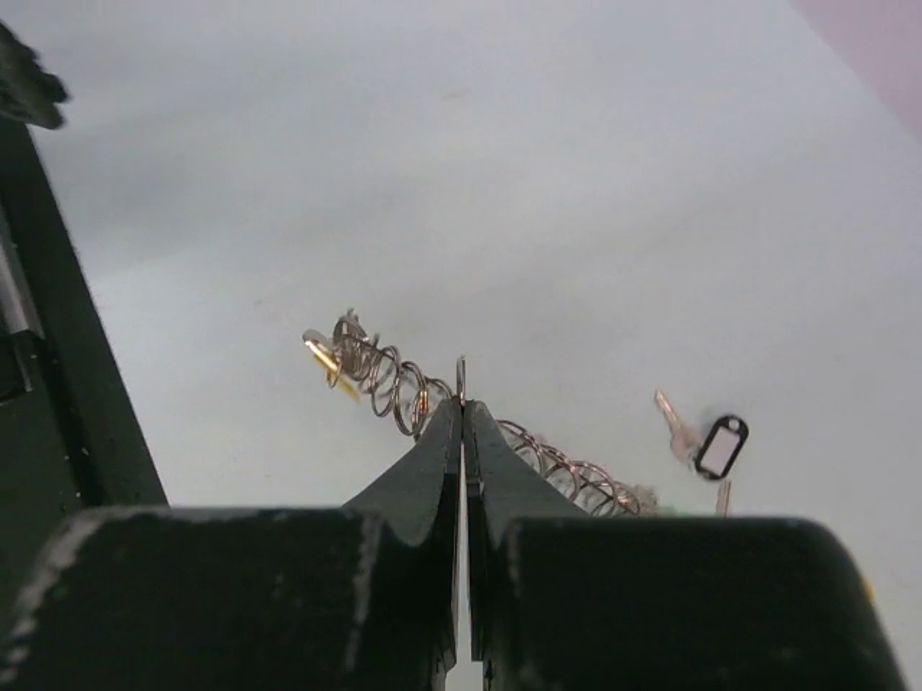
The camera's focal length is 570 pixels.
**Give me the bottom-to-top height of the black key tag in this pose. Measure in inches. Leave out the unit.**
1.1

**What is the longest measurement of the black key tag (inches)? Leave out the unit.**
1.8

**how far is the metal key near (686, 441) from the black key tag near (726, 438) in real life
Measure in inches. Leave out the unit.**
1.1

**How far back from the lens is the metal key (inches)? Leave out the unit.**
15.3

